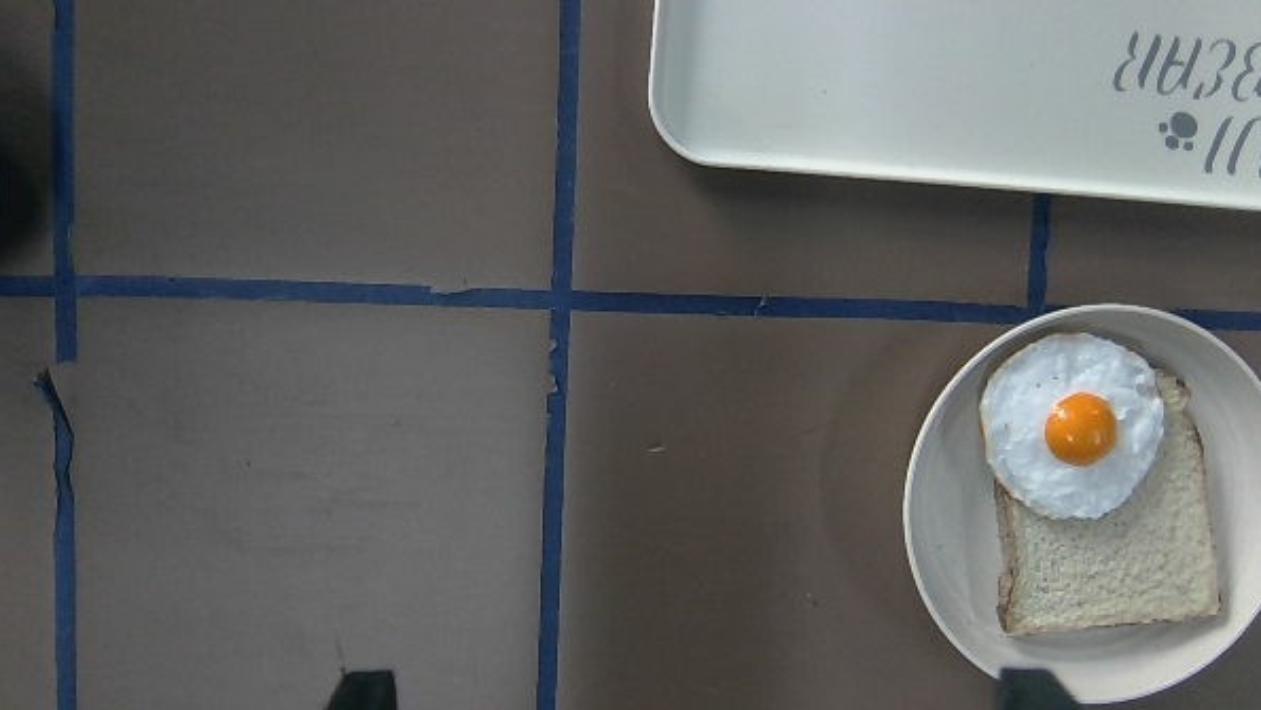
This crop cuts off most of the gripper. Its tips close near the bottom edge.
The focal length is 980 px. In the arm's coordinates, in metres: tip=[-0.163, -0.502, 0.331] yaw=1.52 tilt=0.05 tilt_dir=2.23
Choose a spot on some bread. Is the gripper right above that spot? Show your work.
Bread: at (1130, 566)
Going straight down, the gripper lands at: (610, 409)
Gap right in the image ≈ 0.261 m
Gap up in the image ≈ -0.081 m
Image right, in the arm's axes = (cos(yaw), sin(yaw)) = (cos(1.52), sin(1.52)) = (0.051, 0.999)
Image up, in the arm's axes = (-sin(yaw), cos(yaw)) = (-0.999, 0.051)
Move = gap right × image right + gap up × image up = 0.261 × (0.051, 0.999) + (-0.081) × (-0.999, 0.051) = (0.094, 0.257) m
Target = tip + move = (-0.163, -0.502) + (0.094, 0.257) = (-0.069, -0.245) m
Distance to move = √(0.094² + 0.257²) = 0.274 m
Lined up (within 0.02 m)? 0.274 ≥ 0.02, so no
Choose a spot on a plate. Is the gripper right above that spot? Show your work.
Plate: at (1122, 662)
Going straight down, the gripper lands at: (610, 409)
Gap right in the image ≈ 0.261 m
Gap up in the image ≈ -0.131 m
Image right, in the arm's axes = (cos(yaw), sin(yaw)) = (cos(1.52), sin(1.52)) = (0.051, 0.999)
Image up, in the arm's axes = (-sin(yaw), cos(yaw)) = (-0.999, 0.051)
Move = gap right × image right + gap up × image up = 0.261 × (0.051, 0.999) + (-0.131) × (-0.999, 0.051) = (0.144, 0.254) m
Target = tip + move = (-0.163, -0.502) + (0.144, 0.254) = (-0.019, -0.248) m
Distance to move = √(0.144² + 0.254²) = 0.292 m
Lined up (within 0.02 m)? 0.292 ≥ 0.02, so no
